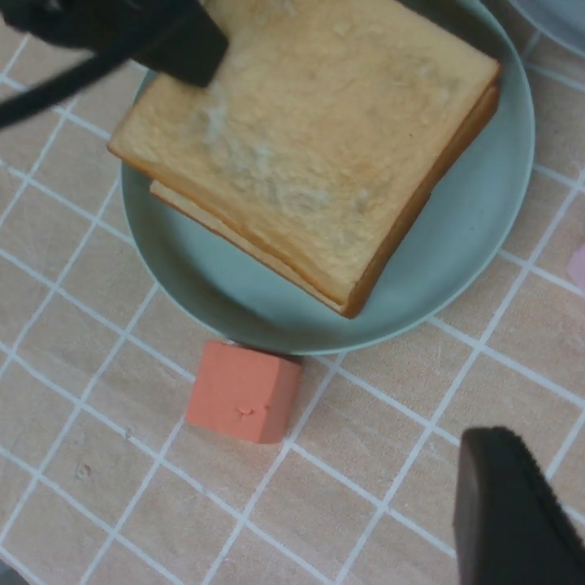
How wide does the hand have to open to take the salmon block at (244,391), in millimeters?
Around 43mm
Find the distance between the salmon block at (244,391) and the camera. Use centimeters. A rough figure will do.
Around 30cm
